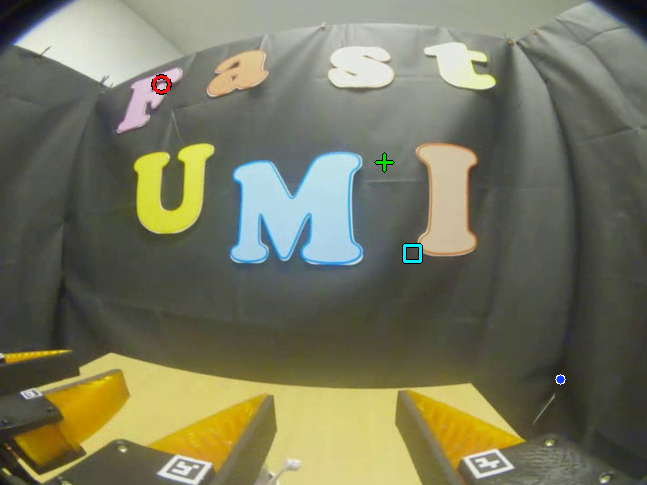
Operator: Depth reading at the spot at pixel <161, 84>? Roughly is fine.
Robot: Close to 79 cm.
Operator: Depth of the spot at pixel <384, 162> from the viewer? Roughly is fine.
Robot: The spot at pixel <384, 162> sits about 64 cm away.
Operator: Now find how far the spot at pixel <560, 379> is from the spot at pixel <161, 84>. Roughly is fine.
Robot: I'd say 172 cm.
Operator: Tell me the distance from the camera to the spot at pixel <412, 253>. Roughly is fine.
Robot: 62 cm from the camera.
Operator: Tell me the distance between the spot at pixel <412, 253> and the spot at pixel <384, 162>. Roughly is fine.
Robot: That's roughly 25 cm.
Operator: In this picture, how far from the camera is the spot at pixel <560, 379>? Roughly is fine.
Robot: Roughly 50 cm from the viewpoint.
